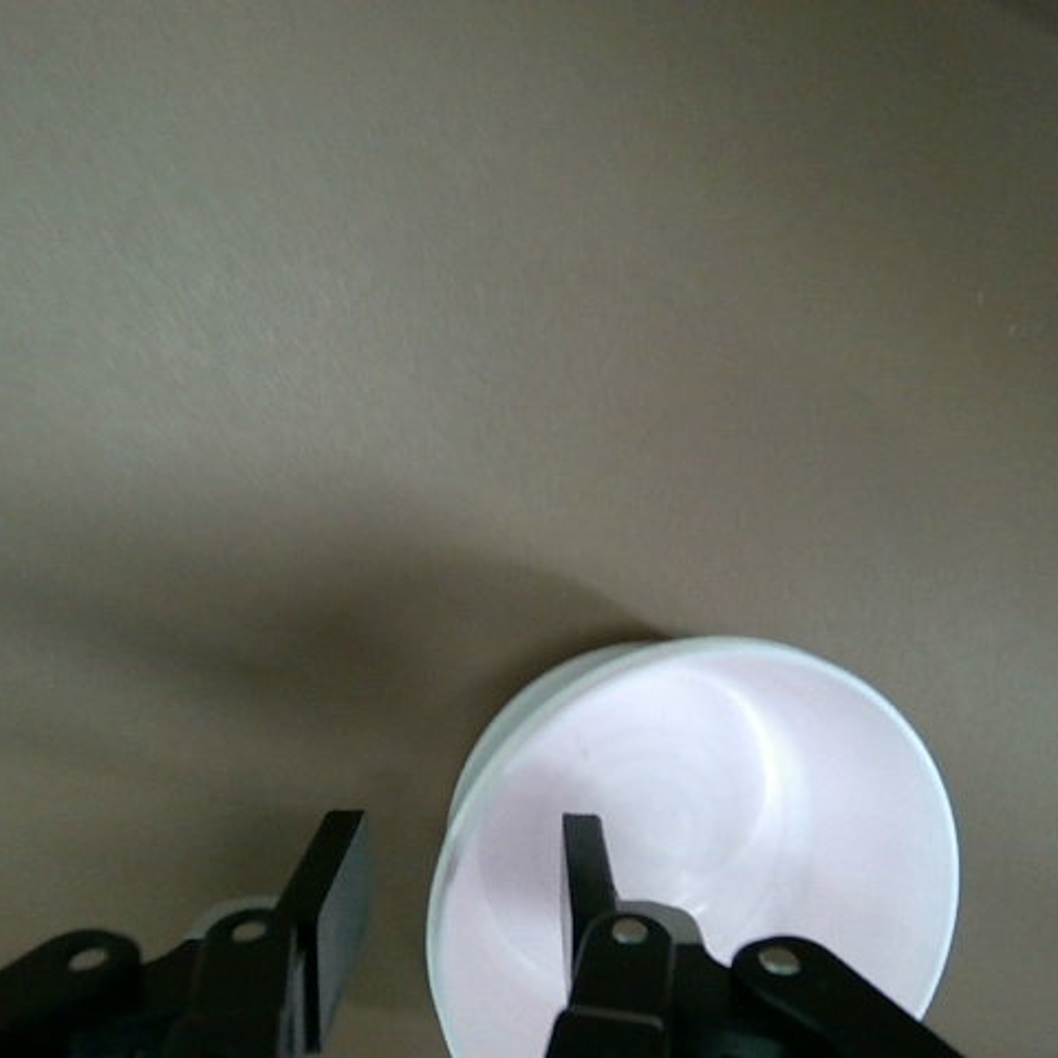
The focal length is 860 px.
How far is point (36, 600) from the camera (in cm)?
18.4
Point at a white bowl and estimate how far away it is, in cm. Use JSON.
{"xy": [770, 803], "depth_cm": 21.8}
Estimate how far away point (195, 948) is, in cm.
12.0
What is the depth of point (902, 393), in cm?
23.0
